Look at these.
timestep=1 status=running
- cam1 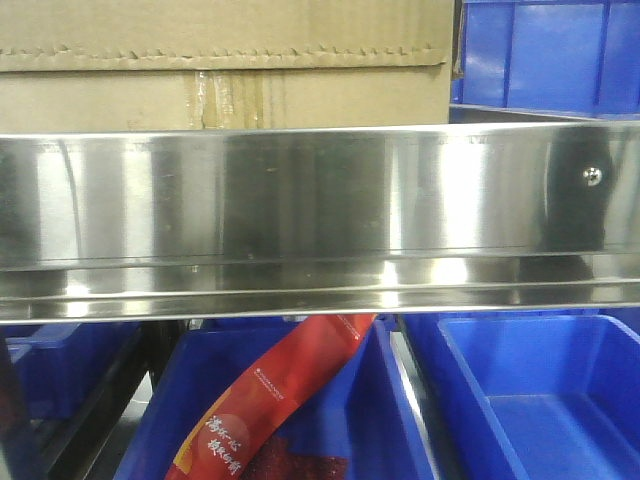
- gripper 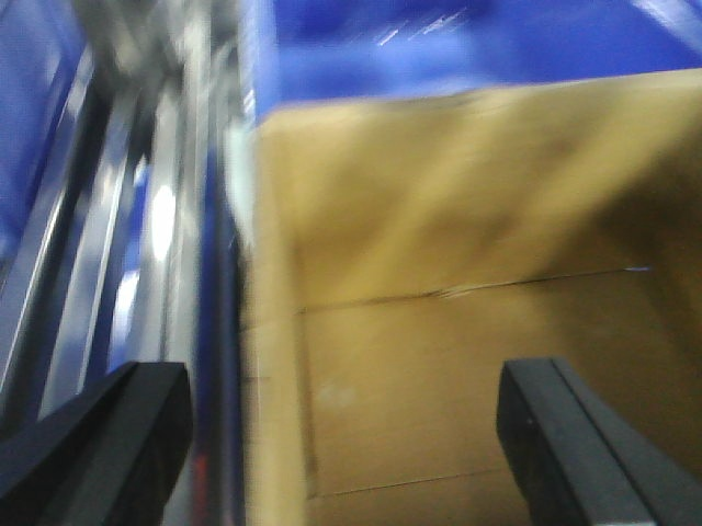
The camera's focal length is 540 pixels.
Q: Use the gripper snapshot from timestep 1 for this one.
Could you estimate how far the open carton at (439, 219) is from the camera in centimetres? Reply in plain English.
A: It's 39.7 cm away.
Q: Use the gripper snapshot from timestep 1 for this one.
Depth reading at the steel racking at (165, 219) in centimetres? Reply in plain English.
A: Close to 55.2 cm.
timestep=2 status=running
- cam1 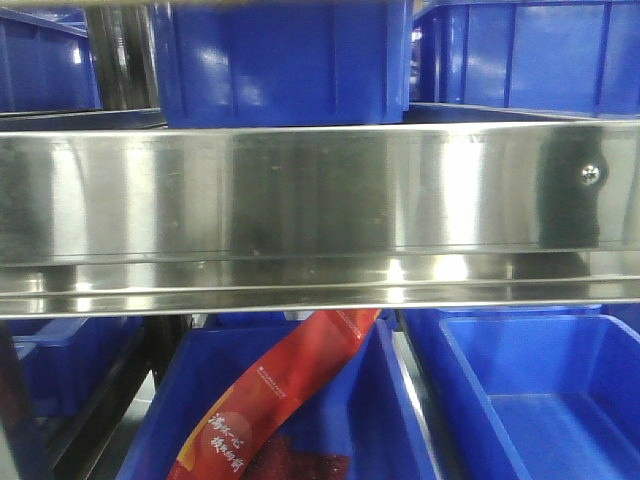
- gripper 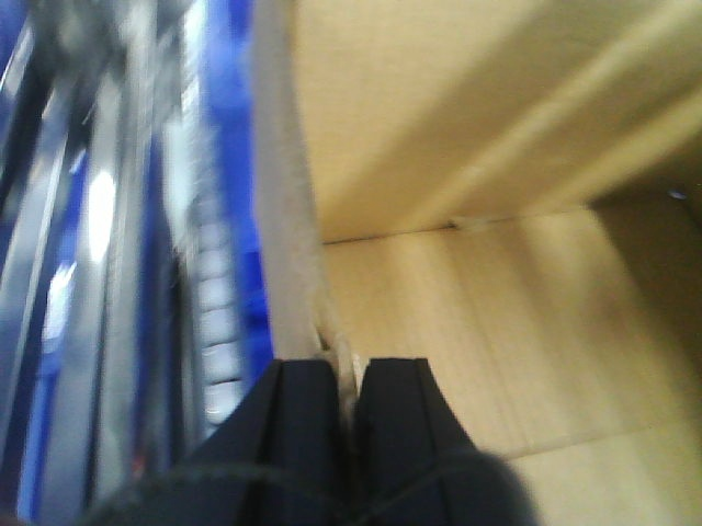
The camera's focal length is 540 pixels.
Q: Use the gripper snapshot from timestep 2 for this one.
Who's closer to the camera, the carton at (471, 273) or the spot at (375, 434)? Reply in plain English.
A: The closer one is the spot at (375, 434).
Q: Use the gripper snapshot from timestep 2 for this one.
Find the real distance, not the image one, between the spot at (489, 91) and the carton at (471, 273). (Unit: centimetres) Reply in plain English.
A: I'd say 13.9 cm.
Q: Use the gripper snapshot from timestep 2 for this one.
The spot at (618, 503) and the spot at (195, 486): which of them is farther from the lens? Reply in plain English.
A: It's the spot at (618, 503).
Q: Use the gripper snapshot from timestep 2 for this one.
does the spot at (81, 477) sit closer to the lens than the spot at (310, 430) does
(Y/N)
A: N.
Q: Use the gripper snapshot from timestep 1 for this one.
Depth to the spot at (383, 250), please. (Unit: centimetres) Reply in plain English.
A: It's 41.8 cm away.
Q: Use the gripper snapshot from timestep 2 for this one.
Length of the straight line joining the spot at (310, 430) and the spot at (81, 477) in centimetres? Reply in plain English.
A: approx 32.7 cm
